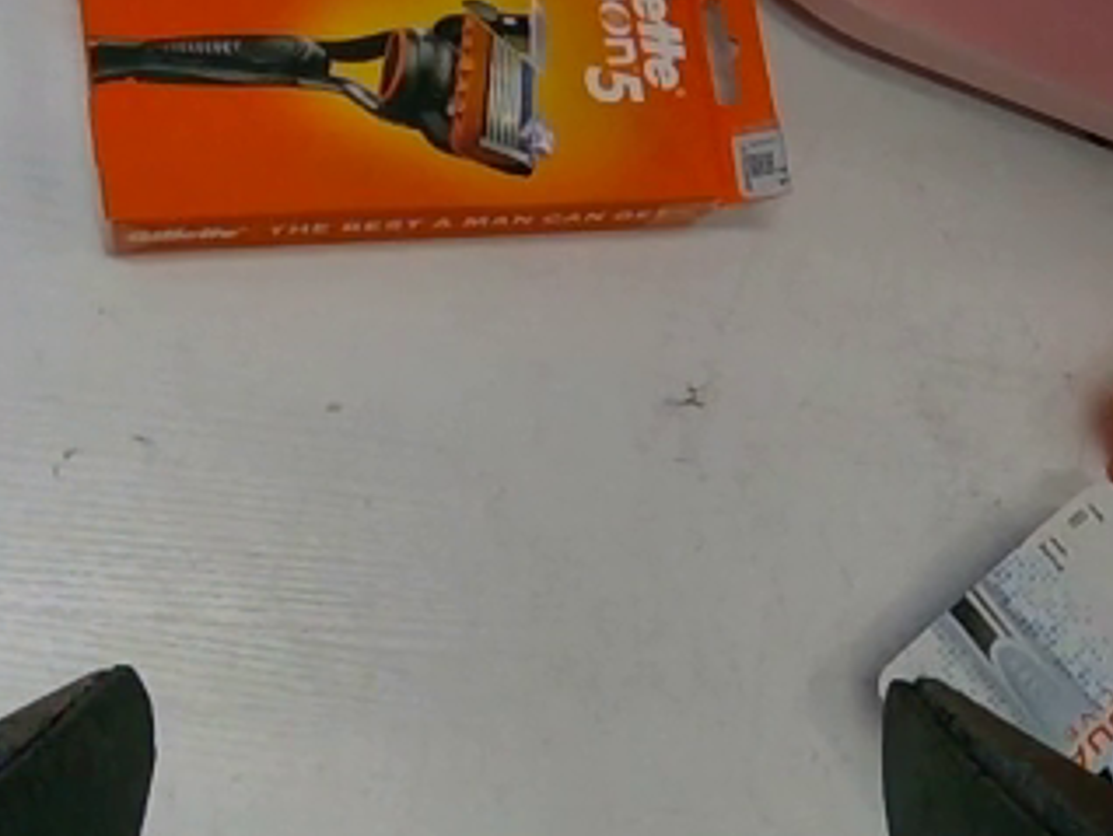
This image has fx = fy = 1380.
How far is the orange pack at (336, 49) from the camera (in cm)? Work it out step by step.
Actual size ≈ 19.4 cm
Edges: (90, 61), (758, 29)
Size in pixels = √((758 − 90)² + (61 − 29)²) = 669 px
Distance from the camera = focal length × actual size ÷ size in pixels = 1380 × 19.4 ÷ 669 = 40.0 cm
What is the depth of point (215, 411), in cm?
37.3
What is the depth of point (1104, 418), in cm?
46.0
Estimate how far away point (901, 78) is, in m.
0.457
